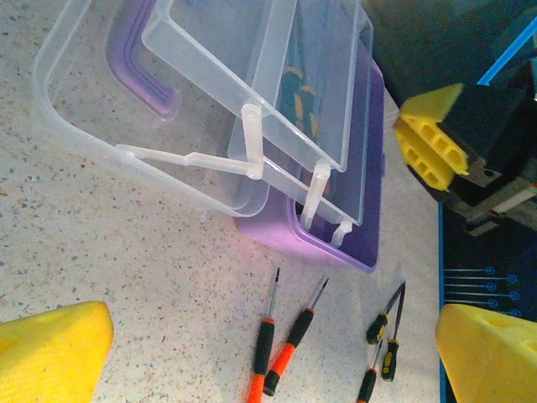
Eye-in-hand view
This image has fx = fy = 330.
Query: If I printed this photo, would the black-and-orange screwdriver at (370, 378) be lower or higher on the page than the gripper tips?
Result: lower
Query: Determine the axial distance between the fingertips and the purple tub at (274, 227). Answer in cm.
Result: 15.4 cm
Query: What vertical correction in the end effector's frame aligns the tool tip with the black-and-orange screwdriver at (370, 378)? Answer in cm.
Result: 32.5 cm down
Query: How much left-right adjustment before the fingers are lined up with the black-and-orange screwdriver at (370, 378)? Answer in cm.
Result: 12.8 cm to the right
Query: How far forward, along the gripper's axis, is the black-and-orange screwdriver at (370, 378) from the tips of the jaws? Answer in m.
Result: 0.206 m
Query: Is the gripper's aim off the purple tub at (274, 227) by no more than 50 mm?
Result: nope
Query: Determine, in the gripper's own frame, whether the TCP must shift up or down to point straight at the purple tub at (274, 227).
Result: down
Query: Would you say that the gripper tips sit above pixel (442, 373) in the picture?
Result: yep
